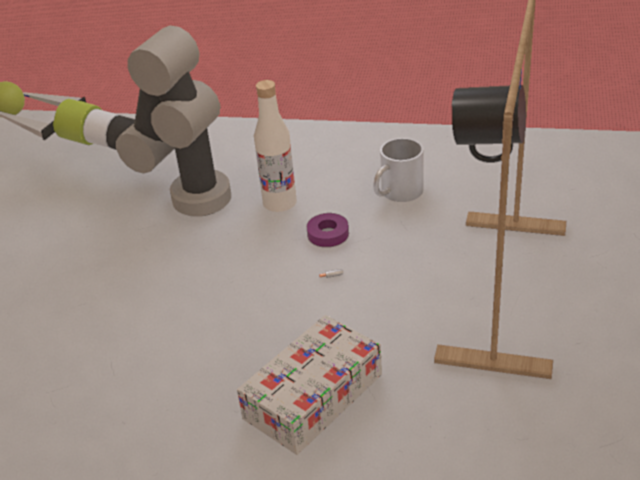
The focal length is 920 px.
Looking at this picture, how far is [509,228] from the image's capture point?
1.500m

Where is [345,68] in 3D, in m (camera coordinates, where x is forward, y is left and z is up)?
(3.507, -0.097, 0.653)

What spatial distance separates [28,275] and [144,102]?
0.341 meters

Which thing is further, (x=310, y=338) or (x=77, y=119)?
(x=77, y=119)

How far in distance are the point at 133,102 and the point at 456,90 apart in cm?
237.2

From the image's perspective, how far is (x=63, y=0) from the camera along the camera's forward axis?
4.223m

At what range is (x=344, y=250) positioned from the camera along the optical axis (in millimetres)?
1496

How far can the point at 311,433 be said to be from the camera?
1.183 m

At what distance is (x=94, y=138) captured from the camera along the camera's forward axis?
5.356ft

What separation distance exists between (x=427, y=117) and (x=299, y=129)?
145.6 centimetres

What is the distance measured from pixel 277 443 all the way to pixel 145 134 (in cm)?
63.0

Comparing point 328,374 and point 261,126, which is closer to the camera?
point 328,374

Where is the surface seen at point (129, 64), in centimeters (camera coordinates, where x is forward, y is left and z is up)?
(145.7, 30.1, 27.8)

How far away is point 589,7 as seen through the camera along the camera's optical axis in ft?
12.361

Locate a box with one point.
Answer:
(310, 383)

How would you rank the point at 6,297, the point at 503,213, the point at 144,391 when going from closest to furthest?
the point at 503,213
the point at 144,391
the point at 6,297

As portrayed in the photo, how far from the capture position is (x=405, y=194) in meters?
1.579

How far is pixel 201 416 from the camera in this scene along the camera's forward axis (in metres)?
1.239
